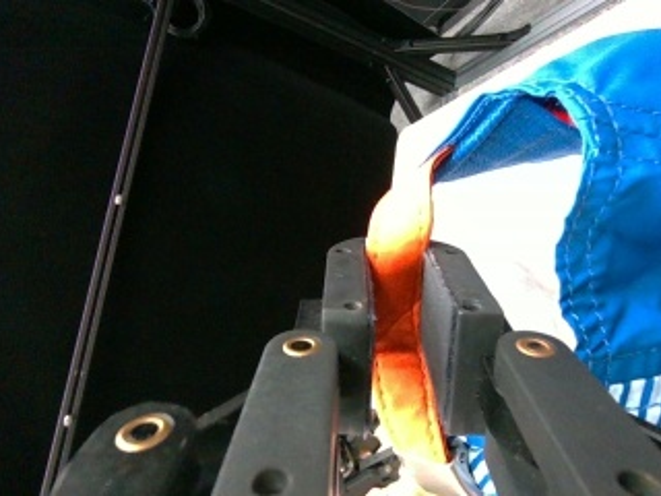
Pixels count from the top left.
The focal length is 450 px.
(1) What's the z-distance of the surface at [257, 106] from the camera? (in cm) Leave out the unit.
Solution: 143
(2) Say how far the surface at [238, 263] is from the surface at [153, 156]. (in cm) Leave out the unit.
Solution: 38
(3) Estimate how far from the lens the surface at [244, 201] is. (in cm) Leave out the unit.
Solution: 137
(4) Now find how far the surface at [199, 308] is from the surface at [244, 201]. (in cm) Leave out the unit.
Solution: 34
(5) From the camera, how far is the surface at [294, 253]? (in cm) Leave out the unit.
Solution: 143
